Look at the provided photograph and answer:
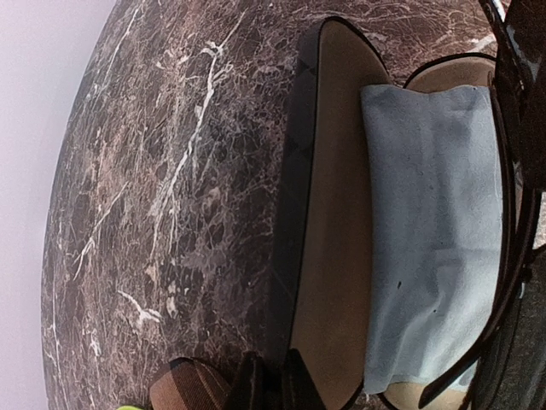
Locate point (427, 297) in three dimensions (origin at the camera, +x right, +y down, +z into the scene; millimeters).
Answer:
(67, 38, 105)

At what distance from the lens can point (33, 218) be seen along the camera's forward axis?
406 mm

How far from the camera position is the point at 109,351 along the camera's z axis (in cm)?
25.2

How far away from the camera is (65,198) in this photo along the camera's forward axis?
0.37m

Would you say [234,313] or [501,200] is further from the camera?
[234,313]

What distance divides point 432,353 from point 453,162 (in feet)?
0.27

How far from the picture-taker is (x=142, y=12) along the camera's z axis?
347 mm

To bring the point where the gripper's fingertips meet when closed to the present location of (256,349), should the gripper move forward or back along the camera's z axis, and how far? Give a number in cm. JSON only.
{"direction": "forward", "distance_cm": 7.2}

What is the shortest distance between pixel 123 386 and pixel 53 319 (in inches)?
8.97

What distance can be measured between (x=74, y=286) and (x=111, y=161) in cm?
17.1

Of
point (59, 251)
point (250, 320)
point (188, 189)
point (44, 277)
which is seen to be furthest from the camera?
point (44, 277)

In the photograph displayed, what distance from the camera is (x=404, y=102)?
0.12 meters

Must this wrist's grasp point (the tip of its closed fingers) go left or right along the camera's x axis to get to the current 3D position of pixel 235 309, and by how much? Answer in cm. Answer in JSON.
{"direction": "left", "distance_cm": 2.1}

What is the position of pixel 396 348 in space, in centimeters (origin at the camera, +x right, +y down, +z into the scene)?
(5.5, 6.0, 10.5)

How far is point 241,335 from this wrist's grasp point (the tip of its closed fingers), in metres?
0.09

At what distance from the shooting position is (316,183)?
8.5cm

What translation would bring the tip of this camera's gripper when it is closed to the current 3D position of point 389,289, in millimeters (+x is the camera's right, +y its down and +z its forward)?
(48, -20, 17)

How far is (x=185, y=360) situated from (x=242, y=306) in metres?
0.05

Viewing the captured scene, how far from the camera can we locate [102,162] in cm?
30.7

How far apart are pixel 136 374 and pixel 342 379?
21.2cm

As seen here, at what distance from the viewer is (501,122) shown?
0.09 metres

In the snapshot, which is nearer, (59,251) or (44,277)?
(59,251)

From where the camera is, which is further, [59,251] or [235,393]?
[59,251]

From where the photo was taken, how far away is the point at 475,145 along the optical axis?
101mm

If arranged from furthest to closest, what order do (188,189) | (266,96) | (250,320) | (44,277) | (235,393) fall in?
1. (44,277)
2. (188,189)
3. (266,96)
4. (250,320)
5. (235,393)

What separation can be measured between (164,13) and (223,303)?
349 mm

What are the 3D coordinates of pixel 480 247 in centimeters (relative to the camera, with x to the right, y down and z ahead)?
(8.7, 1.7, 9.6)
